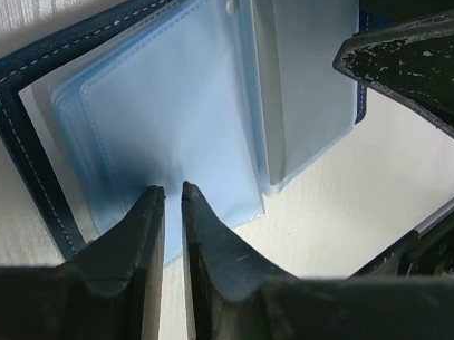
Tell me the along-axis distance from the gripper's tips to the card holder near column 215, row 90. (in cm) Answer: approx. 2.2cm
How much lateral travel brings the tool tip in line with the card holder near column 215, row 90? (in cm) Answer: right: 1.4cm
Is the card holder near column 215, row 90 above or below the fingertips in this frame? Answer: above
